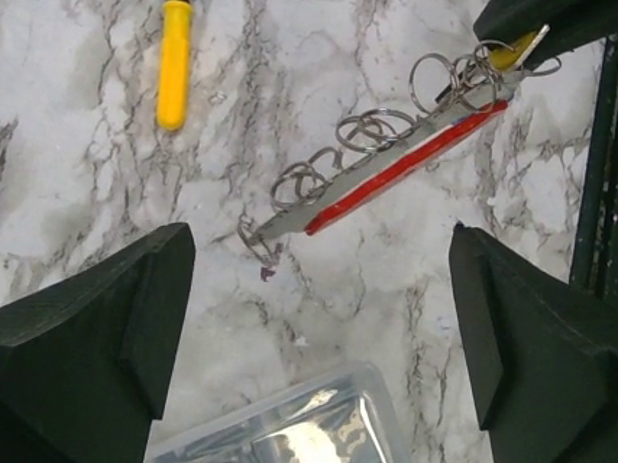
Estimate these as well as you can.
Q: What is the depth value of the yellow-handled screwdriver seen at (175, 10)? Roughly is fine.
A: Maybe 353 mm.
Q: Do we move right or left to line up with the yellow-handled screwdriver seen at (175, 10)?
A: Left, I think.
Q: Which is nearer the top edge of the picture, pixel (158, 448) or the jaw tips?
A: The jaw tips are closer to the top edge than pixel (158, 448).
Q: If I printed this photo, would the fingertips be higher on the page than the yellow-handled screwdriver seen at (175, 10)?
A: No.
